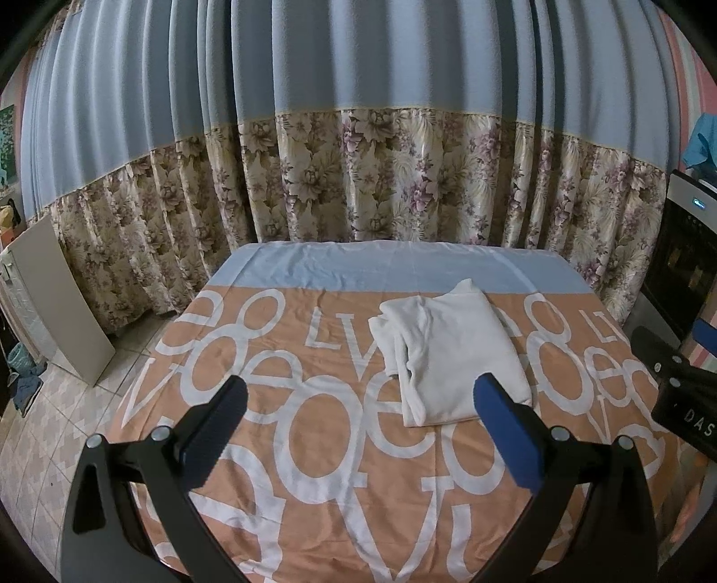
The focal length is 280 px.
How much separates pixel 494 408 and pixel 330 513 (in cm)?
26.3

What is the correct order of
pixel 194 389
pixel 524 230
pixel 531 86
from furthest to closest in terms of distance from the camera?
pixel 524 230 → pixel 531 86 → pixel 194 389

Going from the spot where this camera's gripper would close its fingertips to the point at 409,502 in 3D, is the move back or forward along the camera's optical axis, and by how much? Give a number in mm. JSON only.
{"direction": "forward", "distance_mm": 113}

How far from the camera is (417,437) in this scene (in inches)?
12.48

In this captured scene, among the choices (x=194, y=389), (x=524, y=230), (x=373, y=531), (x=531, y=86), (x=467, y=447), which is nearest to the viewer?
(x=373, y=531)

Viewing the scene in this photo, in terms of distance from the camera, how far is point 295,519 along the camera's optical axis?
226 mm

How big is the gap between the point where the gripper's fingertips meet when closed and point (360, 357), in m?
0.32

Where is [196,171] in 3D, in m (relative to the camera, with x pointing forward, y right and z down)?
(0.856, -0.631, -0.472)

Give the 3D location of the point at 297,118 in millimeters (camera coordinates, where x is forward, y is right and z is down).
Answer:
(729, -194, -554)

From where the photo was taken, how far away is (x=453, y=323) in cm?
43.4

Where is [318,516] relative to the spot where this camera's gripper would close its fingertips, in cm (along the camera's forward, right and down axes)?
(10.2, -4.5, 21.4)

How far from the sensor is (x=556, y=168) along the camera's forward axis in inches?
28.12

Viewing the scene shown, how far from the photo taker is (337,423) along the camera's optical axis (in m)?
0.34

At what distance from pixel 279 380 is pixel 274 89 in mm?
834

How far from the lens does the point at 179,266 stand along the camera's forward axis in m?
1.08

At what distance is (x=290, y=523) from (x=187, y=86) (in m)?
1.24

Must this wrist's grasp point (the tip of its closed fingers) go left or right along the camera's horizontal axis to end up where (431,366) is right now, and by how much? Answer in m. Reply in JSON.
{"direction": "right", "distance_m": 0.102}

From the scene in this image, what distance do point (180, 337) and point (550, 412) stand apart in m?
0.68

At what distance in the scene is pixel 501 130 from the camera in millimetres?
685

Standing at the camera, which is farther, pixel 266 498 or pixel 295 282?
pixel 295 282

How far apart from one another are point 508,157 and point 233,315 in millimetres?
950

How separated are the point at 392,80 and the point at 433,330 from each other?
0.80 metres

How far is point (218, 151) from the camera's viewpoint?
30.06 inches

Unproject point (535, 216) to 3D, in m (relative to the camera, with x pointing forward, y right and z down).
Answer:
(0.805, 0.626, -0.275)

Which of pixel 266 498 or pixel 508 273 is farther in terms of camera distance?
pixel 508 273

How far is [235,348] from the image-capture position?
0.46m

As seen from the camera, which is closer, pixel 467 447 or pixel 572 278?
pixel 467 447
